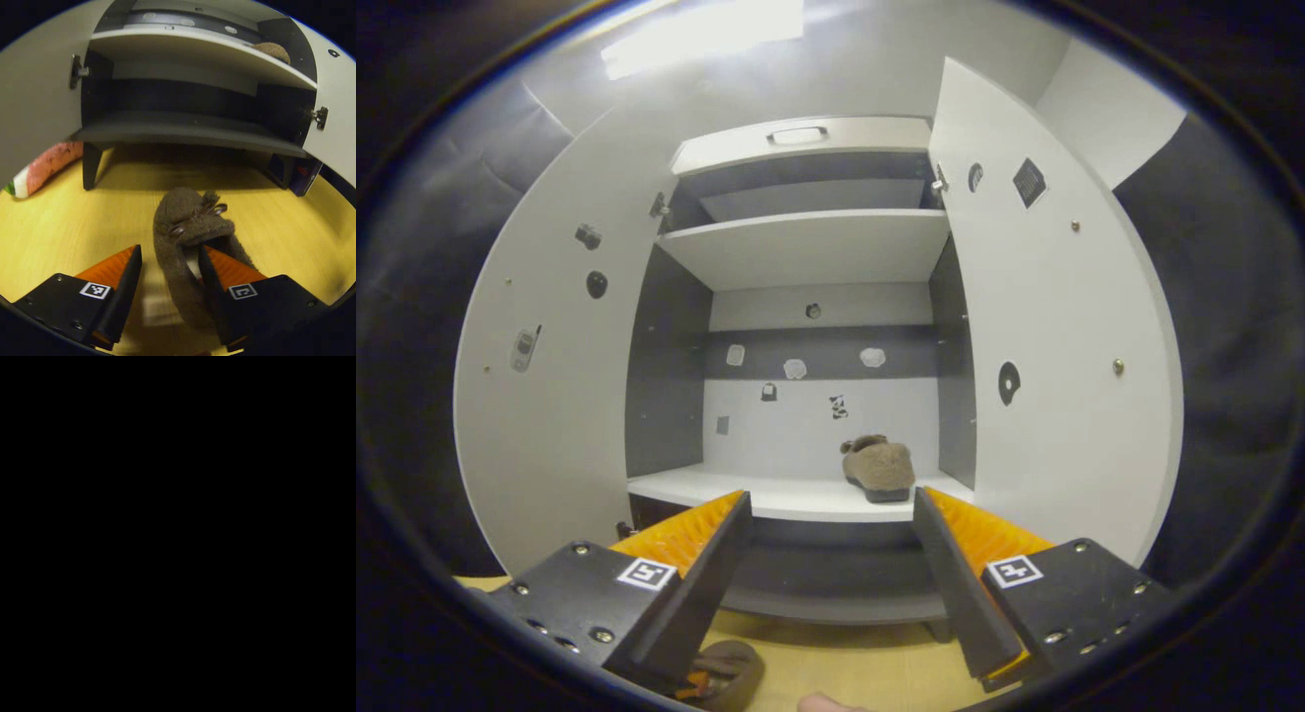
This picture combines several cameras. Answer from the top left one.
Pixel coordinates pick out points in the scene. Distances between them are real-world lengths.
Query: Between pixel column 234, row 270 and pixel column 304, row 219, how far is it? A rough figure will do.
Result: about 300 millimeters
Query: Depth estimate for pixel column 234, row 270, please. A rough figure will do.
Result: about 99 millimeters
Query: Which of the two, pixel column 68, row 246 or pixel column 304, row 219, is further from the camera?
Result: pixel column 304, row 219
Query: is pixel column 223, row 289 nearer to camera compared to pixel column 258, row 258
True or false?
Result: true
